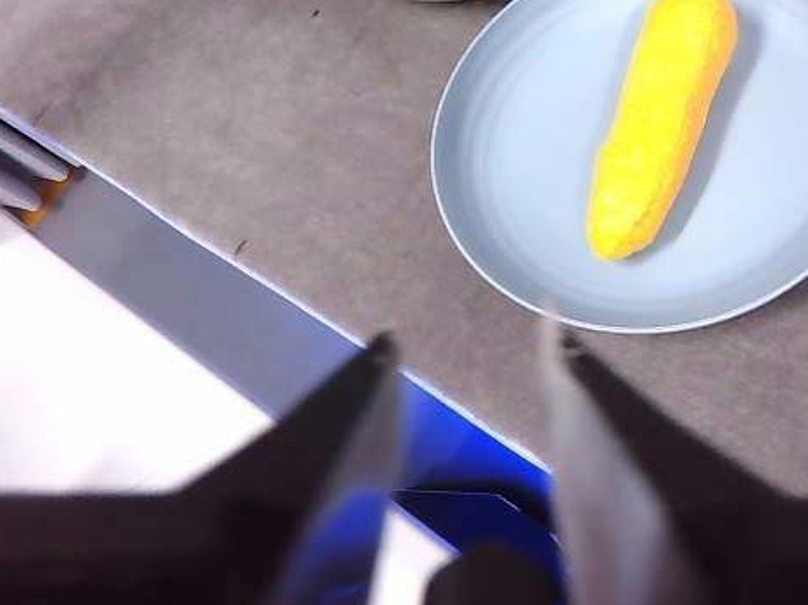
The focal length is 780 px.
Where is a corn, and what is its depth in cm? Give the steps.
Pixel: (691, 28)
Endpoints: (617, 108), (697, 137)
Size in the image = √((697 − 617)² + (137 − 108)²) = 85 px
True size ≈ 3.5 cm
Distance from the camera = focal length × true size ÷ size in the image = 780 × 3.5 ÷ 85 = 32.1 cm
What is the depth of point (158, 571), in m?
0.052
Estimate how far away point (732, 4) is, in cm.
37.2
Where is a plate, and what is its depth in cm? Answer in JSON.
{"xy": [795, 149], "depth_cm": 33.1}
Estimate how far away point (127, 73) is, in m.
0.517
